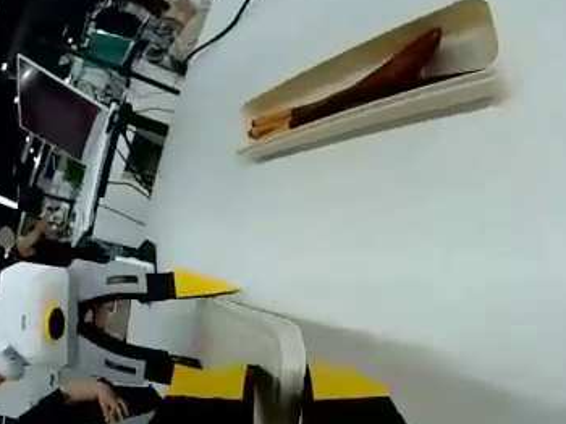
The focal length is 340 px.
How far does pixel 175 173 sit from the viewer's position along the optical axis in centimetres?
51.5

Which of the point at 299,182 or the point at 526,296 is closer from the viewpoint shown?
the point at 526,296

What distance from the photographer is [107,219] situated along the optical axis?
190.3 cm

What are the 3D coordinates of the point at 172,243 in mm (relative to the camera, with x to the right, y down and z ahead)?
(-149, 43, 443)

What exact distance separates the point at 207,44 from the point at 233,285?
47.4 centimetres

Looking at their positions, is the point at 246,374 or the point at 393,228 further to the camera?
the point at 393,228

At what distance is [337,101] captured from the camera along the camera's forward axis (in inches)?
8.43

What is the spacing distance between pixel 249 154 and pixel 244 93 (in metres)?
0.12

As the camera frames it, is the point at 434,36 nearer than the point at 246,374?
No

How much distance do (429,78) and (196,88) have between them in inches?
19.00

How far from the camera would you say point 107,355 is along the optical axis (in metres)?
0.22

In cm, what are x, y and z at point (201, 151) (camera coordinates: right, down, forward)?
(-10.8, -8.1, 44.0)

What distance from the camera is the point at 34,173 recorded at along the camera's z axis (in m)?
3.88

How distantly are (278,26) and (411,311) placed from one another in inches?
13.31

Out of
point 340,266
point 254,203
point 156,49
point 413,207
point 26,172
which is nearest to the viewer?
point 413,207

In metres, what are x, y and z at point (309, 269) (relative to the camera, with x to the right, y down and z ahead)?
(0.017, 0.037, 0.217)

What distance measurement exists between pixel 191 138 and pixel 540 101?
461 mm

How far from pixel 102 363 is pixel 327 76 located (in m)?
0.28

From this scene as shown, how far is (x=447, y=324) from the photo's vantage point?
135 mm

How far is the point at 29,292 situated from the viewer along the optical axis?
6.53 inches

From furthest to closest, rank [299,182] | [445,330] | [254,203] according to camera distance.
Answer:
[254,203] > [299,182] > [445,330]

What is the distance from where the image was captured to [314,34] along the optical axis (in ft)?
0.94

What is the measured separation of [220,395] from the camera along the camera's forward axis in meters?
0.08
